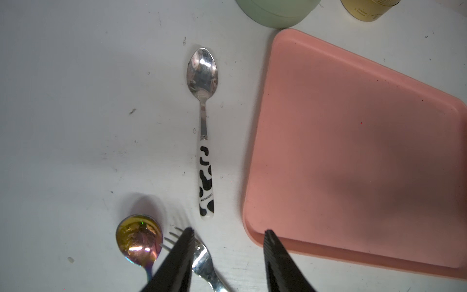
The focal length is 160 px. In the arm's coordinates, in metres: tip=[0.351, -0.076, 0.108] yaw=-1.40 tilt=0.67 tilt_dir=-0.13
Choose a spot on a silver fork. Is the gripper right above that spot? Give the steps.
Silver fork: pixel (202, 266)
Going straight down, the gripper lands at: (212, 205)
Error right in the picture ≈ -0.010 m
Error up in the picture ≈ -0.058 m
Picture right, in the arm's axes = (cos(yaw), sin(yaw)) = (cos(-1.40), sin(-1.40)) = (0.170, -0.985)
Picture up, in the arm's axes = (-sin(yaw), cos(yaw)) = (0.985, 0.170)
Move = error right × picture right + error up × picture up = -0.010 × (0.170, -0.985) + (-0.058) × (0.985, 0.170) = (-0.059, 0.000) m
Goal = tip + move = (0.351, -0.076) + (-0.059, 0.000) = (0.292, -0.076) m
Distance to move = √((-0.059)² + 0.000²) = 0.059 m
Lined up (within 0.02 m)? 0.059 ≥ 0.02, so no
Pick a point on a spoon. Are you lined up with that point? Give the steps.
Spoon: pixel (202, 71)
Going straight down, the gripper lands at: (212, 205)
Error right in the picture ≈ -0.015 m
Error up in the picture ≈ 0.146 m
Picture right, in the arm's axes = (cos(yaw), sin(yaw)) = (cos(-1.40), sin(-1.40)) = (0.170, -0.985)
Picture up, in the arm's axes = (-sin(yaw), cos(yaw)) = (0.985, 0.170)
Move = error right × picture right + error up × picture up = -0.015 × (0.170, -0.985) + 0.146 × (0.985, 0.170) = (0.141, 0.040) m
Goal = tip + move = (0.351, -0.076) + (0.141, 0.040) = (0.492, -0.036) m
Distance to move = √(0.141² + 0.040²) = 0.147 m
Lined up (within 0.02 m)? 0.147 ≥ 0.02, so no
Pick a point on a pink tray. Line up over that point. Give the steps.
Pink tray: pixel (357, 186)
Going straight down, the gripper lands at: (212, 205)
Error right in the picture ≈ 0.202 m
Error up in the picture ≈ 0.015 m
Picture right, in the arm's axes = (cos(yaw), sin(yaw)) = (cos(-1.40), sin(-1.40)) = (0.170, -0.985)
Picture up, in the arm's axes = (-sin(yaw), cos(yaw)) = (0.985, 0.170)
Move = error right × picture right + error up × picture up = 0.202 × (0.170, -0.985) + 0.015 × (0.985, 0.170) = (0.049, -0.196) m
Goal = tip + move = (0.351, -0.076) + (0.049, -0.196) = (0.400, -0.272) m
Distance to move = √(0.049² + (-0.196)²) = 0.202 m
Lined up before moving (within 0.02 m)? 0.202 ≥ 0.02, so no
